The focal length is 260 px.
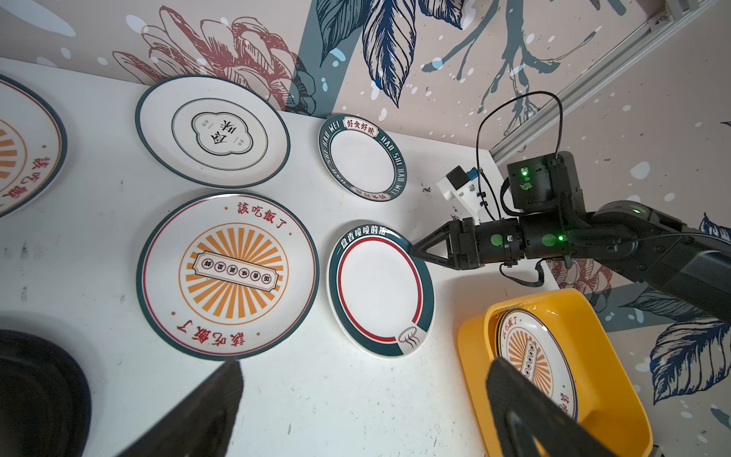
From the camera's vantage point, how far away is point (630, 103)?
561 mm

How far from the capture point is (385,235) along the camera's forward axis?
0.41 metres

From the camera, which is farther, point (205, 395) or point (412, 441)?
point (412, 441)

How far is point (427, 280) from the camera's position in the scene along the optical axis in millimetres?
415

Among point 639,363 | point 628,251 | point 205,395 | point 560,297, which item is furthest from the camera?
point 639,363

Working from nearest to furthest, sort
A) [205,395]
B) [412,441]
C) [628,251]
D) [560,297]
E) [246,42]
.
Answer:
[205,395], [628,251], [412,441], [246,42], [560,297]

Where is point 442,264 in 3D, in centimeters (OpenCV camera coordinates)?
(11.6, 5.6, 37.7)

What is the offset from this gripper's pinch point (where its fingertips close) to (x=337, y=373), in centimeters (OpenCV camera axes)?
(-3.0, 11.6, 21.1)

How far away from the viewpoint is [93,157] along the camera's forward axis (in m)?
0.28

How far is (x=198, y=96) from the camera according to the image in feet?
1.18

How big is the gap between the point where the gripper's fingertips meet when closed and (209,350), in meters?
0.22

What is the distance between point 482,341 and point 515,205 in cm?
17.4

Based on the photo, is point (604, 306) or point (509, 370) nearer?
point (509, 370)

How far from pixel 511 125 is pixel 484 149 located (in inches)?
3.57

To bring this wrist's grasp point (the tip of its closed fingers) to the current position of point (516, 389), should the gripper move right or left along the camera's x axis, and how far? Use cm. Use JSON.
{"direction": "right", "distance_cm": 4.7}

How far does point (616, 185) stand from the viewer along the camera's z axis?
0.58 m

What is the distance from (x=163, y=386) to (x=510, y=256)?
40.3 centimetres

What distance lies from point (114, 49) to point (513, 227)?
1.796ft

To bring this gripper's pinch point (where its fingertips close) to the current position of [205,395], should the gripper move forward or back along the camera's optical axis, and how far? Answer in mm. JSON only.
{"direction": "back", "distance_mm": 20}

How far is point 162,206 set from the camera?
290 millimetres

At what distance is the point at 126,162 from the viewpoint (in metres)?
0.29

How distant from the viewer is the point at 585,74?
60.8 cm

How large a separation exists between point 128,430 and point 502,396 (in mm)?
287

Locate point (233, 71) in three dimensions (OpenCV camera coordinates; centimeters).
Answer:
(-19.4, -21.0, 38.1)

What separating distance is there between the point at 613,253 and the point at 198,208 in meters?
0.45

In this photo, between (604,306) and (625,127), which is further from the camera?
(604,306)

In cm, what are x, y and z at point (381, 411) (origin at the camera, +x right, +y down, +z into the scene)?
(2.1, 21.3, 31.0)
